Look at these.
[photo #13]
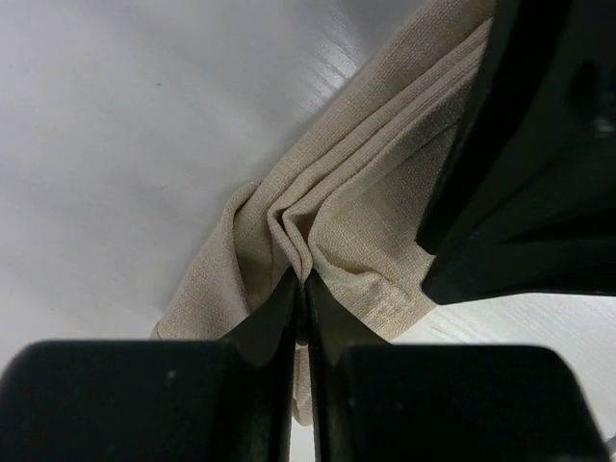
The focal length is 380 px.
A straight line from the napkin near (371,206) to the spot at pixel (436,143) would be 0.031 m long.
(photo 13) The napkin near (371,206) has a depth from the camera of 0.138 m.
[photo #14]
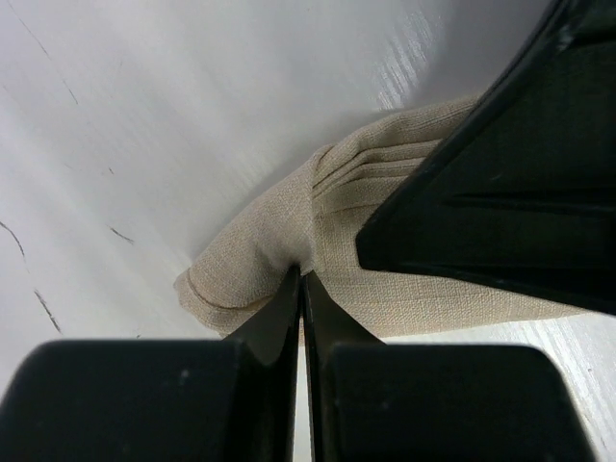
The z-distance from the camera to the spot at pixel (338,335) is 0.086 m.
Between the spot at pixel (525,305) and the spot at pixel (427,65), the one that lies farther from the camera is the spot at pixel (525,305).
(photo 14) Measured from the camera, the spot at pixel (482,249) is 0.111 m away.
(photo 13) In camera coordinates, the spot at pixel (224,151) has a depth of 0.140 m.
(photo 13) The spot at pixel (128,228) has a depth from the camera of 0.149 m.
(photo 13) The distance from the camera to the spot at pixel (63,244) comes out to 0.150 m.
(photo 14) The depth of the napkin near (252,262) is 0.149 m.
